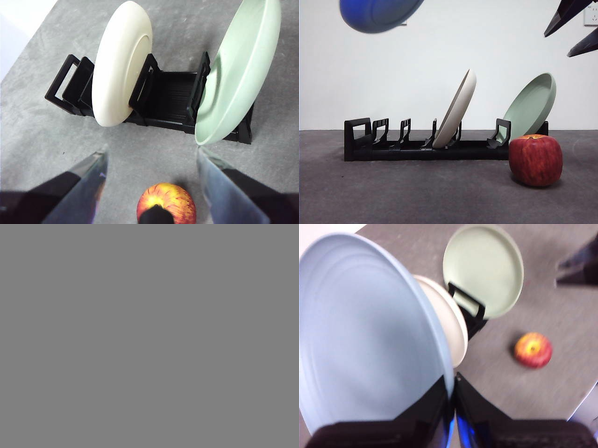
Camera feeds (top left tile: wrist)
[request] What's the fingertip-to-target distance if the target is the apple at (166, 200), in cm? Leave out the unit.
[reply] 14.6
